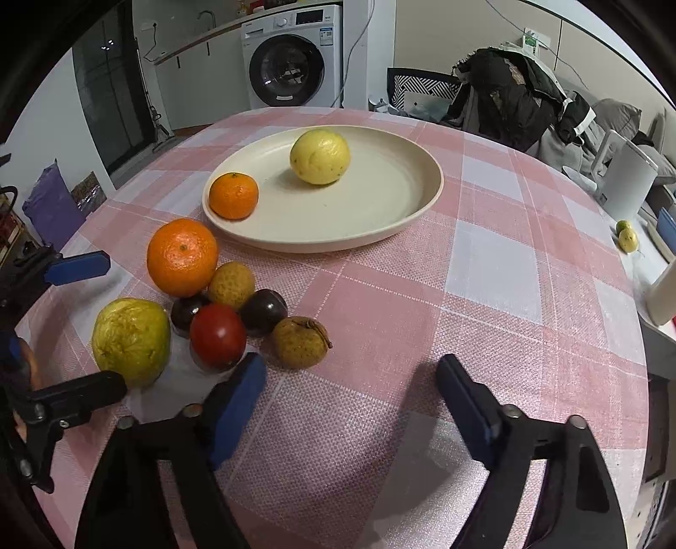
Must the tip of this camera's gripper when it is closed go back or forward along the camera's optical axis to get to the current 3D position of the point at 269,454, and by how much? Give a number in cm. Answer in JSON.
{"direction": "back", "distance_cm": 2.9}

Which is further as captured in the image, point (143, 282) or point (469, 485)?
point (143, 282)

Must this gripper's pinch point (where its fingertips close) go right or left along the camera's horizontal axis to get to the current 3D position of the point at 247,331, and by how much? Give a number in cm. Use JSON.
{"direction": "left", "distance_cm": 5.5}

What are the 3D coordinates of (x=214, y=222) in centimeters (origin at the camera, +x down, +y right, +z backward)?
(-4.6, -9.0, -15.2)

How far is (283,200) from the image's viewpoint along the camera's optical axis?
0.208 meters

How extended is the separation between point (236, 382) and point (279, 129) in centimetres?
38.2

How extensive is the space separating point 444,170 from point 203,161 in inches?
12.17

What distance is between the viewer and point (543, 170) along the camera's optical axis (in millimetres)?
283

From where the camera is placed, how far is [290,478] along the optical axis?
94 millimetres

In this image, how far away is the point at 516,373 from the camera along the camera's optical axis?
12.1 centimetres

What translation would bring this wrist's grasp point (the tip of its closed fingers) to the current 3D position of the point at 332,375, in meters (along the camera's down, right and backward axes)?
(0.005, -0.010, 0.004)

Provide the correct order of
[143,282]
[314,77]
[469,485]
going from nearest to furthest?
[469,485], [143,282], [314,77]

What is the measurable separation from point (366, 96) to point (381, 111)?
130mm

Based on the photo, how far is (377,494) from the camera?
9.0 cm

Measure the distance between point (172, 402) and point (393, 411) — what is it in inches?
4.75

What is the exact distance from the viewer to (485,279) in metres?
0.160

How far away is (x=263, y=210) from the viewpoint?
0.653 feet

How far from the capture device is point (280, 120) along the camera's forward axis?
36.1cm

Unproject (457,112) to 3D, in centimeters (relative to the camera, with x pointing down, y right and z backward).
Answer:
(-101.9, 61.5, -112.2)

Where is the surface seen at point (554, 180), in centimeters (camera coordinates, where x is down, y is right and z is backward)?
(-16.5, 30.6, -26.8)

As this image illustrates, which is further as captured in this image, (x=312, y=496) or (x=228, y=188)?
(x=228, y=188)

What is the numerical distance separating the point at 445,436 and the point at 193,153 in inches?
17.95

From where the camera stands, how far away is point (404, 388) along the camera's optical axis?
0.121m

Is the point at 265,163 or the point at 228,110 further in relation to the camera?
the point at 228,110

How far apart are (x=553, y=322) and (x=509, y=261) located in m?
0.058

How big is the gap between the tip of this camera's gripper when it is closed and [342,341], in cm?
1.3

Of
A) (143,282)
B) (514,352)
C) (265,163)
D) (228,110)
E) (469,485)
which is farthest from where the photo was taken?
(228,110)
